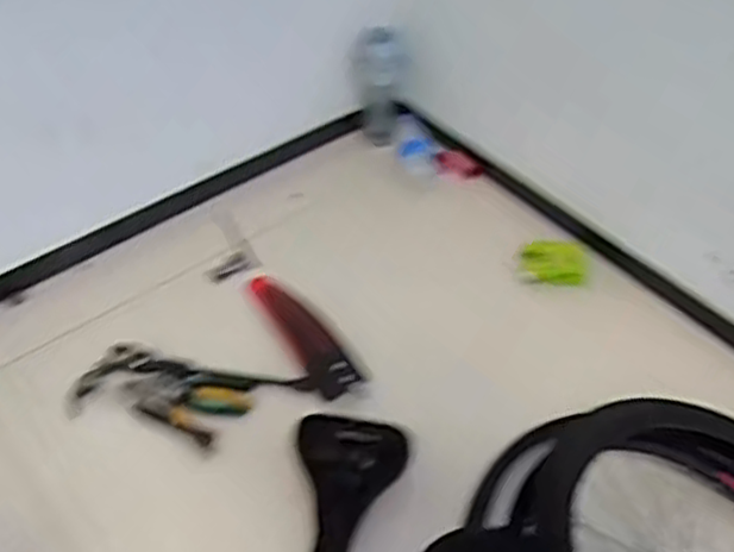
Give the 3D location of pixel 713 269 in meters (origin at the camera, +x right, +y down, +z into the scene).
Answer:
(0.529, -0.010, 1.241)

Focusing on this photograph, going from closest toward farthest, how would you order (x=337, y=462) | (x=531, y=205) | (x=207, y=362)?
(x=337, y=462) → (x=207, y=362) → (x=531, y=205)

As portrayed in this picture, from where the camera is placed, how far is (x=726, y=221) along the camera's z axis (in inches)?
46.88

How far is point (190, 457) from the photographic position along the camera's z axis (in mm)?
1100

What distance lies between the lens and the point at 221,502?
3.450ft

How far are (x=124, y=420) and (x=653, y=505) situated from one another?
0.71 m

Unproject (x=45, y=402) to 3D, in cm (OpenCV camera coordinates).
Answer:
(-45.3, 17.9, 116.9)

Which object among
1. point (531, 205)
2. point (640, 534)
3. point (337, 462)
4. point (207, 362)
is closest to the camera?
point (640, 534)

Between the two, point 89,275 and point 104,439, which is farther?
point 89,275

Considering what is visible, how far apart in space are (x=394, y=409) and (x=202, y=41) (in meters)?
0.75

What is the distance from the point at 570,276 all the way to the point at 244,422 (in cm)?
58.7

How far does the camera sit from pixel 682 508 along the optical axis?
1048 millimetres

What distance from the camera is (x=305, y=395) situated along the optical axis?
1173 mm

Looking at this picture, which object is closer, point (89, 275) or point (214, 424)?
point (214, 424)

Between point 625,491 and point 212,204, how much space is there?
2.668 feet

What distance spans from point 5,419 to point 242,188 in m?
0.52

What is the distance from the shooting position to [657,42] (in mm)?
1190

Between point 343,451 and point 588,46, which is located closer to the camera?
point 343,451

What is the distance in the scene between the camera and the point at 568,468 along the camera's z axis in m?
1.05

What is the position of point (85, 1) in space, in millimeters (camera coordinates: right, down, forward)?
(-467, -454, 1366)

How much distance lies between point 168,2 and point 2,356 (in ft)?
2.12

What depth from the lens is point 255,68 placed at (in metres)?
1.48

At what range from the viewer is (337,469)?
1037mm
